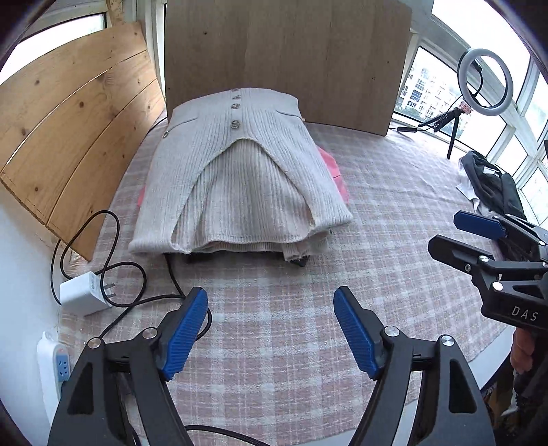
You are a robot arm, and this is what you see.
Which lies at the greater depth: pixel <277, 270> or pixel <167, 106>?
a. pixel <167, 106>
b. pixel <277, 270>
a
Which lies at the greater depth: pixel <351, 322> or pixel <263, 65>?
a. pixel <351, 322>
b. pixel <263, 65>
b
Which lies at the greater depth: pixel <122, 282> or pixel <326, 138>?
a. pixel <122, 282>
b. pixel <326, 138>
b
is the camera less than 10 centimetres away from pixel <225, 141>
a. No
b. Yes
a
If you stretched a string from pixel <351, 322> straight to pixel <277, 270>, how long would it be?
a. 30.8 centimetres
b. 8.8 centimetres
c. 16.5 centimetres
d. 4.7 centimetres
c
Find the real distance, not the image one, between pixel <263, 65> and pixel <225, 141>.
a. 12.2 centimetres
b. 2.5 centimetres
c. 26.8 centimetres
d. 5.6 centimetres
c
